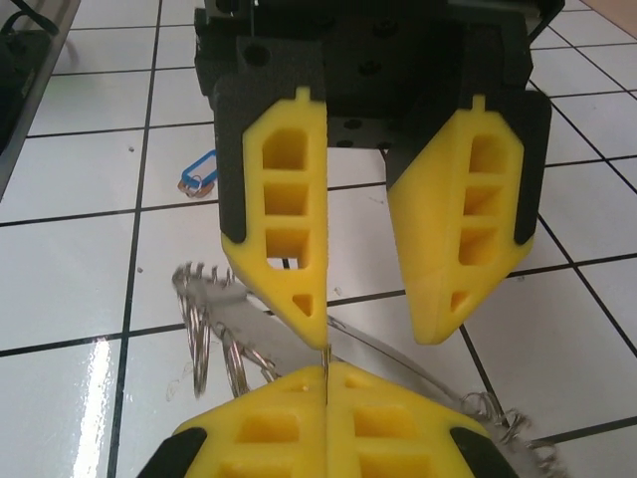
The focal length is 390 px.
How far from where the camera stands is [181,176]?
1.020 ft

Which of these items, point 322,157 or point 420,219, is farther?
point 420,219

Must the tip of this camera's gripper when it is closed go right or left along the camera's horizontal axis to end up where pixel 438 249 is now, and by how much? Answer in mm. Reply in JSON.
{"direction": "right", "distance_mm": 30}

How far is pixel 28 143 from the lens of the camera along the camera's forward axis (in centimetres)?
32.6

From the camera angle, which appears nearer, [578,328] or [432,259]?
[432,259]

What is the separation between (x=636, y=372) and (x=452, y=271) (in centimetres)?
21.1

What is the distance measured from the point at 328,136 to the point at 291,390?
0.096 meters

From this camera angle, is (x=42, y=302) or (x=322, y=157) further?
(x=42, y=302)

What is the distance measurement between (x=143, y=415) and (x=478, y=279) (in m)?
0.184

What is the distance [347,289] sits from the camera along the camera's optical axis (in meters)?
0.256

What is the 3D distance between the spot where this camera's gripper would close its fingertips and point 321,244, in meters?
0.034

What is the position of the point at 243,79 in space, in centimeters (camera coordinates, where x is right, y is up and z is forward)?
(-1.7, 3.8, 9.0)

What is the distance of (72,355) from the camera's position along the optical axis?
0.220 meters

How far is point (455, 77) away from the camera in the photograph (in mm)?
101

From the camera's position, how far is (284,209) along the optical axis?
0.337 ft

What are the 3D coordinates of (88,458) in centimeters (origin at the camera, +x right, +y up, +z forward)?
(-11.2, -10.5, 18.9)

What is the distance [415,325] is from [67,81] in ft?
1.401

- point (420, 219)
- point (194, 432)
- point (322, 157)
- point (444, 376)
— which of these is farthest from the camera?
point (444, 376)

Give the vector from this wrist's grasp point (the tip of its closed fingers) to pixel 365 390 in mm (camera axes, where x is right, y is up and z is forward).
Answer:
(7, 6, -16)

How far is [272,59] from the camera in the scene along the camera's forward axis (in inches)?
3.64

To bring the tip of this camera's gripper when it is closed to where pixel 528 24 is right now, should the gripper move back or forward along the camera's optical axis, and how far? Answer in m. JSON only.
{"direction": "forward", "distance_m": 0.019}

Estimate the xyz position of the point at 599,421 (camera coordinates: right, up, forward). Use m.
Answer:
(0.154, -0.097, 0.212)

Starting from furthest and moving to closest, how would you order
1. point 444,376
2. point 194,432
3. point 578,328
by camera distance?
point 578,328
point 444,376
point 194,432

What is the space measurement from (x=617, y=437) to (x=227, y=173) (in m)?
0.246

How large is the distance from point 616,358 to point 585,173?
0.174m

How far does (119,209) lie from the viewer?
11.31 inches

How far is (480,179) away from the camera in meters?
0.101
